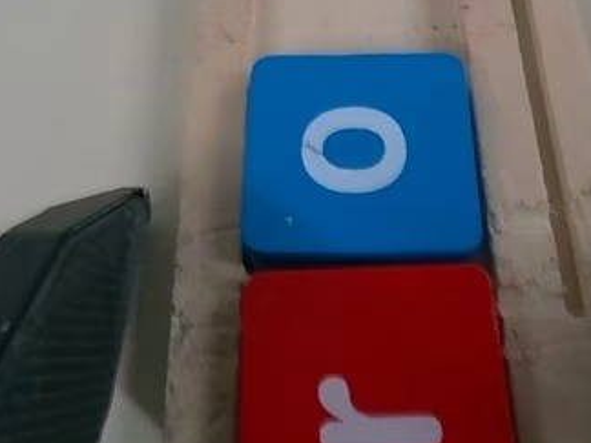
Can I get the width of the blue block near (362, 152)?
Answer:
3.1cm
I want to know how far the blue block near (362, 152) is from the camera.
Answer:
9.6cm
